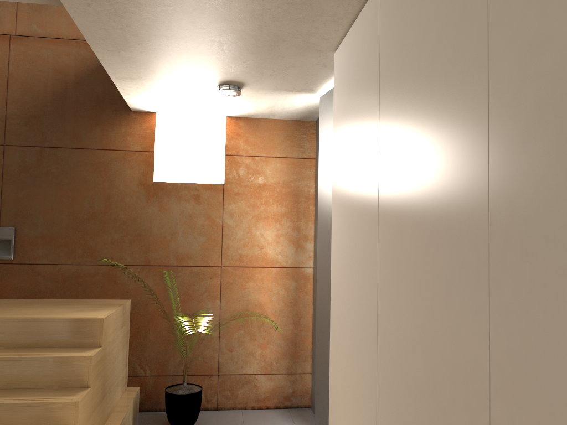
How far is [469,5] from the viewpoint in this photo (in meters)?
1.28

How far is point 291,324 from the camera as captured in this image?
4280mm

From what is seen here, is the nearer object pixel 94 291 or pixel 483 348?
pixel 483 348

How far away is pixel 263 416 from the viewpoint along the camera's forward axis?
402 centimetres

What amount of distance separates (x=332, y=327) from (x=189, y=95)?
6.84ft

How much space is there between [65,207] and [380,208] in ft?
10.1

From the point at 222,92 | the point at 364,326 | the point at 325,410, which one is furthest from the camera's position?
the point at 222,92

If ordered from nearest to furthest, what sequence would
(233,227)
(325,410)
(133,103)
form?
1. (325,410)
2. (133,103)
3. (233,227)

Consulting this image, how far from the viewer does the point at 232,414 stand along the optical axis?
160 inches

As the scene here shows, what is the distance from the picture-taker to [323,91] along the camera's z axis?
3536mm

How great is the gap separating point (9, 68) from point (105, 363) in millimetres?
2601

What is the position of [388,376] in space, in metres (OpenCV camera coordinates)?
(0.38, 0.60, 1.78)

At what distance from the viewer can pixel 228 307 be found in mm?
4215

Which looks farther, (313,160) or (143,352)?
(313,160)

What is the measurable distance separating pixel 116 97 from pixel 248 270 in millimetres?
1865

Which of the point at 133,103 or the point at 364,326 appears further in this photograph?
the point at 133,103

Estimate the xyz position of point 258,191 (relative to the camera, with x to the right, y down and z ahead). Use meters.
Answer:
(-0.22, -0.19, 4.31)

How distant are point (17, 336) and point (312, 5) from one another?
2597mm

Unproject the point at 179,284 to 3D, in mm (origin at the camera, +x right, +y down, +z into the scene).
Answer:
(-882, 614, 4173)

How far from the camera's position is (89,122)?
13.6 feet

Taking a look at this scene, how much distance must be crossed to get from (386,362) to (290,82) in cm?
214

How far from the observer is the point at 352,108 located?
2371 millimetres

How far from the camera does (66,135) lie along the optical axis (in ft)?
13.5
